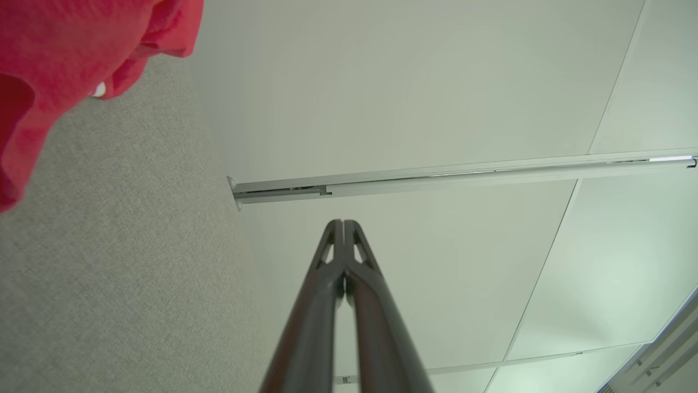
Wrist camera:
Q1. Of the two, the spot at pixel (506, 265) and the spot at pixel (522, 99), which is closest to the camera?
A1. The spot at pixel (522, 99)

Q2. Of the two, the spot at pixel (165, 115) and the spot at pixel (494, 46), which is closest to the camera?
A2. The spot at pixel (165, 115)

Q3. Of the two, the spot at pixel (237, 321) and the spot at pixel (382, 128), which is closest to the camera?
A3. The spot at pixel (237, 321)

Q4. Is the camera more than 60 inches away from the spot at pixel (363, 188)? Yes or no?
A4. No

